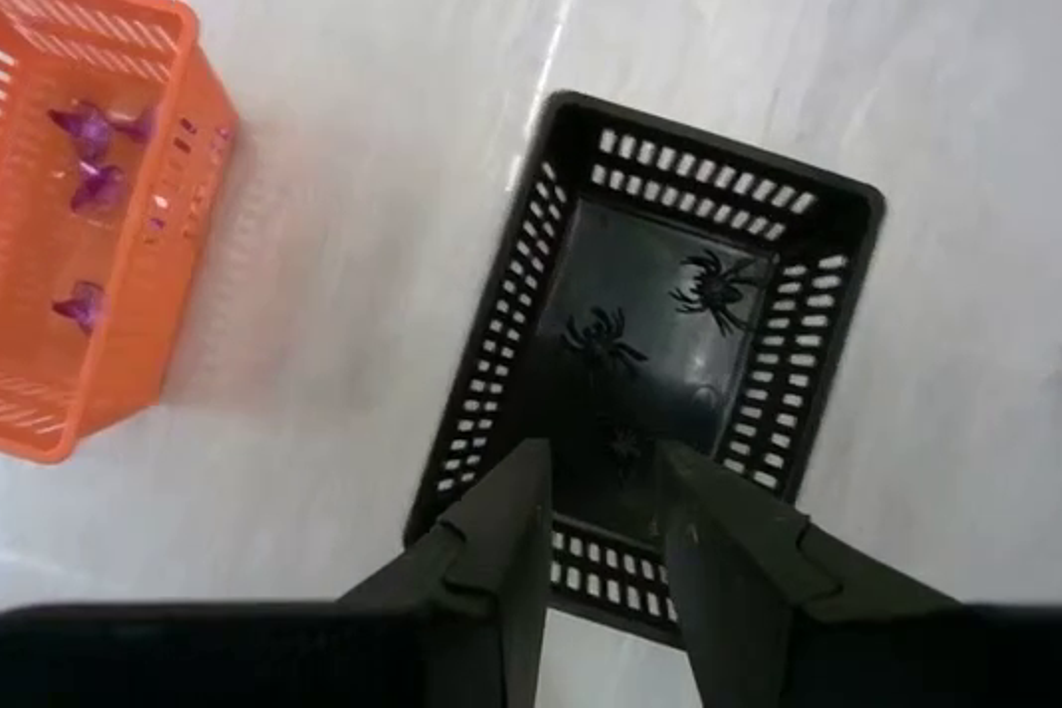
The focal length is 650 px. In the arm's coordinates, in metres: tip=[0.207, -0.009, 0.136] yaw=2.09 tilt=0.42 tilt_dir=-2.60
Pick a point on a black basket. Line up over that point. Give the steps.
Black basket: at (671, 293)
Going straight down, the gripper lands at: (577, 430)
Gap right in the image: about 0.036 m
Gap up in the image: about 0.053 m
Image right, in the arm's axes = (cos(yaw), sin(yaw)) = (cos(2.09), sin(2.09)) = (-0.496, 0.868)
Image up, in the arm's axes = (-sin(yaw), cos(yaw)) = (-0.868, -0.496)
Move = gap right * image right + gap up * image up = 0.036 * (-0.496, 0.868) + 0.053 * (-0.868, -0.496) = (-0.064, 0.005) m
Goal = tip + move = (0.207, -0.009) + (-0.064, 0.005) = (0.143, -0.004) m
Distance to move = sqrt((-0.064)^2 + 0.005^2) = 0.064 m
Already lined up (within 0.02 m)? 0.064 >= 0.02, so no
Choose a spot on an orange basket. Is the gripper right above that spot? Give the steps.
Orange basket: at (20, 382)
Going straight down, the gripper lands at: (577, 430)
Gap right in the image: about -0.214 m
Gap up in the image: about 0.018 m
Image right, in the arm's axes = (cos(yaw), sin(yaw)) = (cos(2.09), sin(2.09)) = (-0.496, 0.868)
Image up, in the arm's axes = (-sin(yaw), cos(yaw)) = (-0.868, -0.496)
Move = gap right * image right + gap up * image up = -0.214 * (-0.496, 0.868) + 0.018 * (-0.868, -0.496) = (0.091, -0.195) m
Goal = tip + move = (0.207, -0.009) + (0.091, -0.195) = (0.298, -0.204) m
Distance to move = sqrt(0.091^2 + (-0.195)^2) = 0.215 m
Lined up (within 0.02 m)? 0.215 >= 0.02, so no
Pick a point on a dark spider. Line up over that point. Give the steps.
Dark spider: at (710, 293)
Going straight down, the gripper lands at: (577, 430)
Gap right in the image: about 0.052 m
Gap up in the image: about 0.053 m
Image right, in the arm's axes = (cos(yaw), sin(yaw)) = (cos(2.09), sin(2.09)) = (-0.496, 0.868)
Image up, in the arm's axes = (-sin(yaw), cos(yaw)) = (-0.868, -0.496)
Move = gap right * image right + gap up * image up = 0.052 * (-0.496, 0.868) + 0.053 * (-0.868, -0.496) = (-0.072, 0.019) m
Goal = tip + move = (0.207, -0.009) + (-0.072, 0.019) = (0.135, 0.010) m
Distance to move = sqrt((-0.072)^2 + 0.019^2) = 0.074 m
Already lined up (within 0.02 m)? 0.074 >= 0.02, so no
